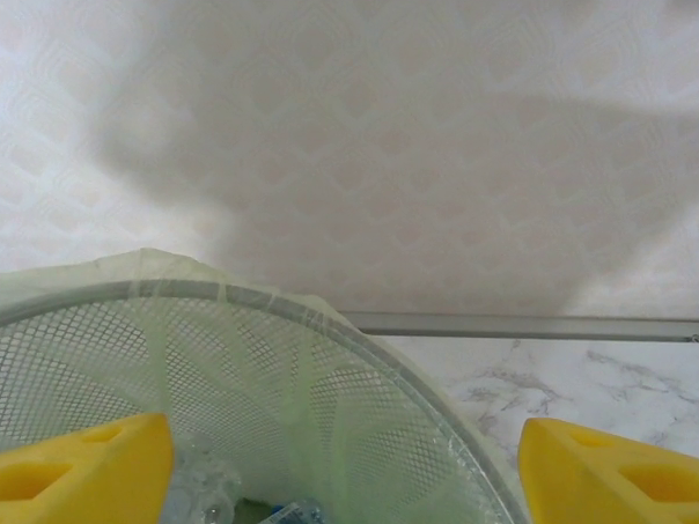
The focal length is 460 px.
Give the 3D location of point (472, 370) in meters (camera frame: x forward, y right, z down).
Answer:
(0.487, 0.131, 0.116)

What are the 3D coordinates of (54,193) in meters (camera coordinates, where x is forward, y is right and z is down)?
(0.381, -0.251, -0.058)

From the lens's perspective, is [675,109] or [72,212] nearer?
[675,109]

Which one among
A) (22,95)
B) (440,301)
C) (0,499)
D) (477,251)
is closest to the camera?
(0,499)

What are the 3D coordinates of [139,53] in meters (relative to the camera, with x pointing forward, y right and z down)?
(0.289, -0.135, -0.134)

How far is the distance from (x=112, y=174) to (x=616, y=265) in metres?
0.498

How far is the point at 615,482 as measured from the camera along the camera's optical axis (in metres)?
0.065

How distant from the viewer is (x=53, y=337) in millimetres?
180

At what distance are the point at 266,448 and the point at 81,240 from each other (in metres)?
0.288

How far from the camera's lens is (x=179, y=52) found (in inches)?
11.42

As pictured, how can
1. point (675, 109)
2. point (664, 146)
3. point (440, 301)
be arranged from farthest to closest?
1. point (440, 301)
2. point (664, 146)
3. point (675, 109)

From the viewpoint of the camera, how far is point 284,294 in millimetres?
186

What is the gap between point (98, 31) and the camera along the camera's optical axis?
0.278 meters

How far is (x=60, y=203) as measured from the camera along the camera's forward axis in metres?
0.390

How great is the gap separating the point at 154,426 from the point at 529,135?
0.343m

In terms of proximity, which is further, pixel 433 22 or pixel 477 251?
pixel 477 251

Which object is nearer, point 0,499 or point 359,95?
point 0,499

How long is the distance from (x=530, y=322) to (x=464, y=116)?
12.07 inches

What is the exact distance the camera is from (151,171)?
1.202 feet

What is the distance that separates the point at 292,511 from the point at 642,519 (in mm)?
340

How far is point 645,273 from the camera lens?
1.635ft

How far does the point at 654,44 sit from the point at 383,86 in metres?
0.177

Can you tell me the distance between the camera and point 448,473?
15.7 cm
